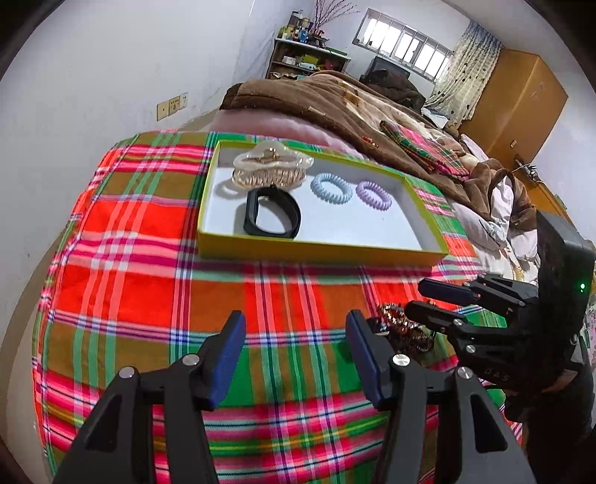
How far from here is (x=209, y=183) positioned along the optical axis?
20.7 cm

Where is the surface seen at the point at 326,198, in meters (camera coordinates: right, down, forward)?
(0.039, -0.070, 0.268)

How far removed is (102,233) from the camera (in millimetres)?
158

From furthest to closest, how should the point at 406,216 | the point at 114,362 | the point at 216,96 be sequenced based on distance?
1. the point at 216,96
2. the point at 406,216
3. the point at 114,362

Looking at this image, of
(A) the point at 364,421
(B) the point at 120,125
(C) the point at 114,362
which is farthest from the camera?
(B) the point at 120,125

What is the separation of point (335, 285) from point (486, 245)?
70.7 centimetres

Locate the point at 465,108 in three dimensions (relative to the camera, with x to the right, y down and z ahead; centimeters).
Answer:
(188.6, -163.9, 158.9)

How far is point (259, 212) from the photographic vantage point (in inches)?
9.01

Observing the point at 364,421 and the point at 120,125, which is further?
the point at 120,125

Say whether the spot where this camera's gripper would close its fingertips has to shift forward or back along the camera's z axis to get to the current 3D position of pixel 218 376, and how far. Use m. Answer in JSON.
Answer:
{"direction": "back", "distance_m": 0.058}

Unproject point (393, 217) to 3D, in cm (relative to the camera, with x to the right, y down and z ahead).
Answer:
(13.8, -5.3, 29.3)

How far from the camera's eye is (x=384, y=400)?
0.063 metres

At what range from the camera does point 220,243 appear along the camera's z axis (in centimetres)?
16.8

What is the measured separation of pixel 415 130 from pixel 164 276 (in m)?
1.183

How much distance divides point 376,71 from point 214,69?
5.320 ft

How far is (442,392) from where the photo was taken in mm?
61

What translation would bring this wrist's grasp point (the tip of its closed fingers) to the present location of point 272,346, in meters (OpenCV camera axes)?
(-0.016, 0.031, 0.028)

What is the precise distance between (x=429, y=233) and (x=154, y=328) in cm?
32.5

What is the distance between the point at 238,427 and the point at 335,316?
118mm

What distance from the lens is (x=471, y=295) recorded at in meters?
0.159

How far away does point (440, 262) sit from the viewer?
10.76 inches

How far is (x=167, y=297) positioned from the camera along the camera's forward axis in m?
0.152

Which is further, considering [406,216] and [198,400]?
[406,216]

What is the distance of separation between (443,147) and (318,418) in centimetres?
115.9

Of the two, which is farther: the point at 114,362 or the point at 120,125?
the point at 120,125

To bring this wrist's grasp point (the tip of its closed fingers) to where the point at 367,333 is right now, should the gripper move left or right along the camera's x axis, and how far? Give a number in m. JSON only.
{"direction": "right", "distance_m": 0.033}

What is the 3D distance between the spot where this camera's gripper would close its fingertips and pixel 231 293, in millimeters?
64
